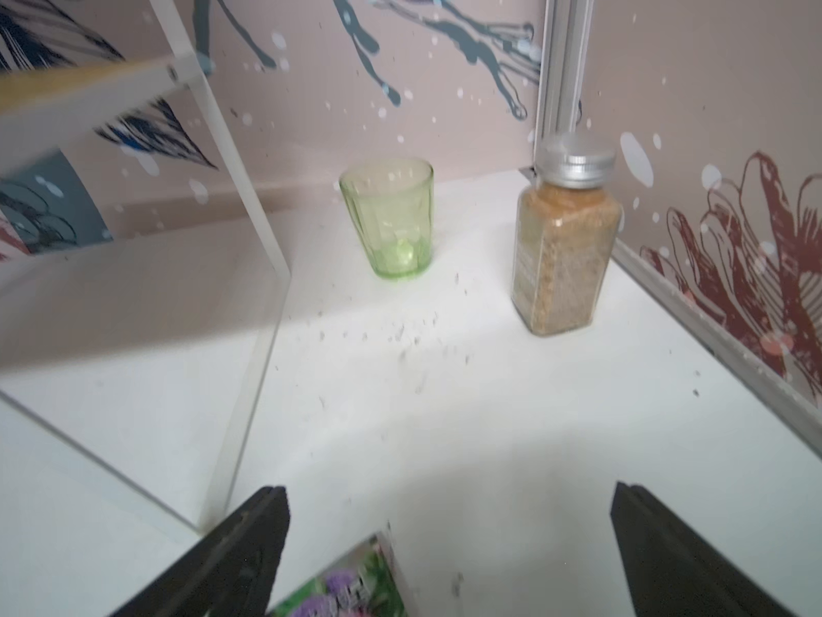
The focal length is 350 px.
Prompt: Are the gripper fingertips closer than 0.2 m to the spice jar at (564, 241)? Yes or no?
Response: Yes

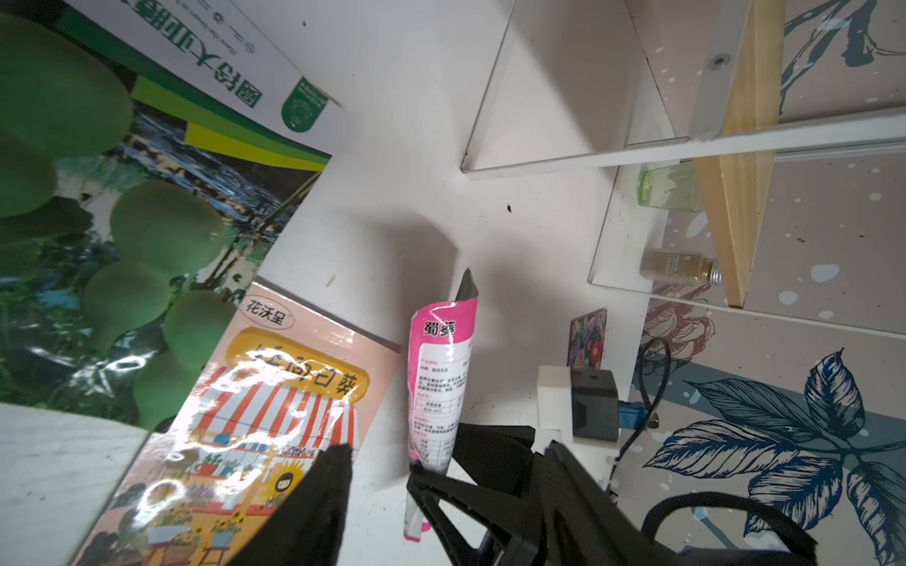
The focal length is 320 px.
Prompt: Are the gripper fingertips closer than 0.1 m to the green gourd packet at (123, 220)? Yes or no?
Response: No

